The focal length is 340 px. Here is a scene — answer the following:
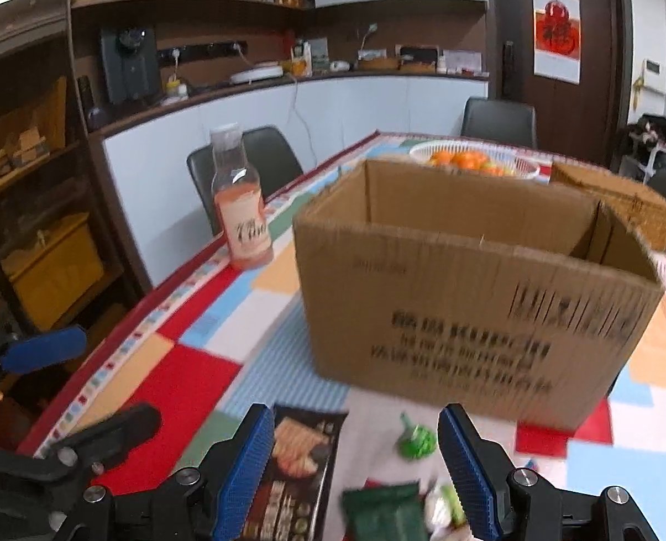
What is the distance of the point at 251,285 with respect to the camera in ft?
1.414

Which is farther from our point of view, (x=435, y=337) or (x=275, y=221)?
(x=275, y=221)

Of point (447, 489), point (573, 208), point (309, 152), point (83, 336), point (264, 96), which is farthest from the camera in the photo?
point (309, 152)

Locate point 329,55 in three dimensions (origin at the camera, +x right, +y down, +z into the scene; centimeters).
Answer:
(-5.0, -155.2, 209.7)

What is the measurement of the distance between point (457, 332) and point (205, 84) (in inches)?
71.64

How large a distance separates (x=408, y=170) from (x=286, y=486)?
0.280 metres

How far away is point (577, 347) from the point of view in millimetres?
163

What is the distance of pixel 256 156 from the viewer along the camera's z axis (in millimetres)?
965

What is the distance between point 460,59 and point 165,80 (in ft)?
5.515

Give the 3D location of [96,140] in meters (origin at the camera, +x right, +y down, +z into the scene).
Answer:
(-0.672, -0.396, 0.754)

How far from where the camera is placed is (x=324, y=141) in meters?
1.890

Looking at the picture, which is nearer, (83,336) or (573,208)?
(83,336)

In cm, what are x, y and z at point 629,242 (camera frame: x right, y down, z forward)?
(21.2, -3.0, 17.8)

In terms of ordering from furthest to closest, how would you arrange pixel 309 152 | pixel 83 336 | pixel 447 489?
pixel 309 152, pixel 447 489, pixel 83 336

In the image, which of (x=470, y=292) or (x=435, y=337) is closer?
(x=470, y=292)

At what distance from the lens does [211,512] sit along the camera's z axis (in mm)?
61

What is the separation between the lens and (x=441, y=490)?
18.5 centimetres

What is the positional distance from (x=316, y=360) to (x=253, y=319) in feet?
0.407

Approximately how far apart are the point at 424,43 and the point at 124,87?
5.759 ft

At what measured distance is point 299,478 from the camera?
19.9cm

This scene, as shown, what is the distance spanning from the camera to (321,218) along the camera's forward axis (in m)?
0.243

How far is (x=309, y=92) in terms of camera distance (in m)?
1.652

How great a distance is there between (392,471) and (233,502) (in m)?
0.179
